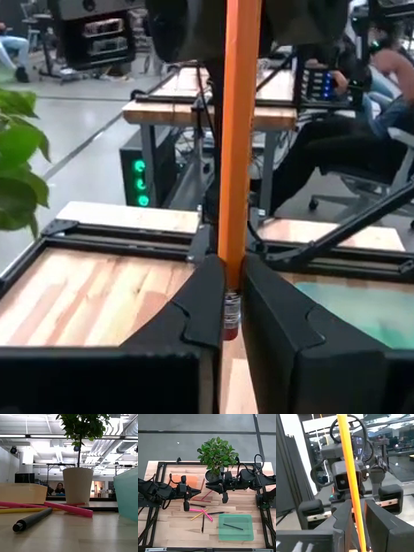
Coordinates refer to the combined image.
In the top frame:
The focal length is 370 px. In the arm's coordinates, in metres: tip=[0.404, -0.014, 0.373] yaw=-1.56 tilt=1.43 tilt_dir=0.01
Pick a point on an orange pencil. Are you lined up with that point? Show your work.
Orange pencil: at (238, 137)
Going straight down, the gripper lands at: (238, 275)
Offset right in the picture ≈ -0.001 m
Offset up in the picture ≈ 0.000 m
Picture right, in the arm's axes = (cos(yaw), sin(yaw)) = (cos(-1.56), sin(-1.56)) = (0.011, -1.000)
Picture up, in the arm's axes = (-sin(yaw), cos(yaw)) = (1.000, 0.011)
Move = offset right × picture right + offset up × picture up = -0.001 × (0.011, -1.000) + 0.000 × (1.000, 0.011) = (0.000, 0.001) m
Goal = tip + move = (0.404, -0.014) + (0.000, 0.001) = (0.404, -0.013) m
Distance to move = √(0.000² + 0.001²) = 0.001 m
Lined up (within 0.02 m)? 0.001 < 0.02, so yes
